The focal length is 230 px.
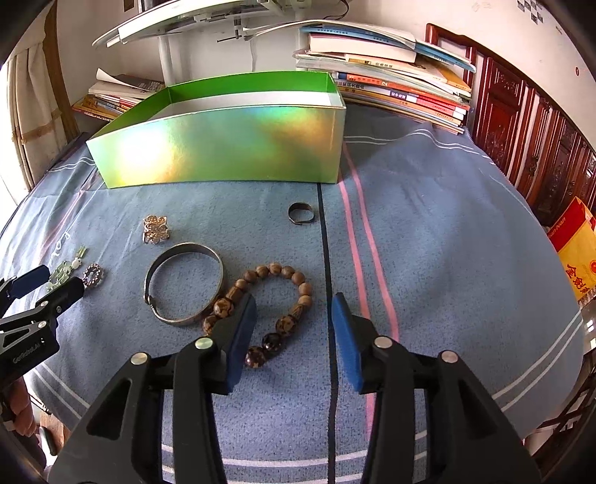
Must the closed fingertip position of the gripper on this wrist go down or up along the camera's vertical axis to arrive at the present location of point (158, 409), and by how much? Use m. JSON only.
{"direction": "down", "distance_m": 0.020}

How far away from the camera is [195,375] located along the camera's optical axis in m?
0.058

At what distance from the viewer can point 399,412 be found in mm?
44

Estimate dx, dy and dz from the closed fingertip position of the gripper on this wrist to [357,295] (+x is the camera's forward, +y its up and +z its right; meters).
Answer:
(0.001, 0.005, 0.036)

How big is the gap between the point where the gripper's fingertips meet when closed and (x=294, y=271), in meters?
0.020

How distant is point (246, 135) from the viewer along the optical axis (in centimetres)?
16.4

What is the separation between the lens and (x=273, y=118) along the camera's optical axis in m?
0.151

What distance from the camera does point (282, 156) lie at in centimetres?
17.8

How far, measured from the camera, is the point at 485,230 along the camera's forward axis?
0.163 m

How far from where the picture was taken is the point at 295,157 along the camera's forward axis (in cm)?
17.8

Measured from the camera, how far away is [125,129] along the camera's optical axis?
0.495 feet

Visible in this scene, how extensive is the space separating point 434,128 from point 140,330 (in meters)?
0.460

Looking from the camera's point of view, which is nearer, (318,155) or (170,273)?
(170,273)

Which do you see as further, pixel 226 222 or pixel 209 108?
pixel 209 108

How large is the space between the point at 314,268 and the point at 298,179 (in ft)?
0.291

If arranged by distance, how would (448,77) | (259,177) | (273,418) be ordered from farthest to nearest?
(448,77), (259,177), (273,418)

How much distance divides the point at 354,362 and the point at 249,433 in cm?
6.7

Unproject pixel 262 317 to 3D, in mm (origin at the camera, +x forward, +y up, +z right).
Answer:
(122, -42, -18)

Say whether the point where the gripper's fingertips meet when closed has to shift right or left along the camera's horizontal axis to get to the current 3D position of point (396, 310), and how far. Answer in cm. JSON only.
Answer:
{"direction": "right", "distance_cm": 6.0}

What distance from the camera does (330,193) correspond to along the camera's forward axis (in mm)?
188

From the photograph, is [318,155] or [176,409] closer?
[176,409]

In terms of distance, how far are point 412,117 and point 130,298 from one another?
45.0cm

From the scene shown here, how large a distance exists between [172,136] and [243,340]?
173 mm

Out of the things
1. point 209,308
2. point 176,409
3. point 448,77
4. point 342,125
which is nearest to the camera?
point 176,409

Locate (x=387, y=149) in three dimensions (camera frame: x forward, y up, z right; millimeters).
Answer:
(237, 108, 108)

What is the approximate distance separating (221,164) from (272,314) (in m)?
0.136

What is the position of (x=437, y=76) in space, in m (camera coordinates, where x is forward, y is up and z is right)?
(0.245, 0.269, 0.233)
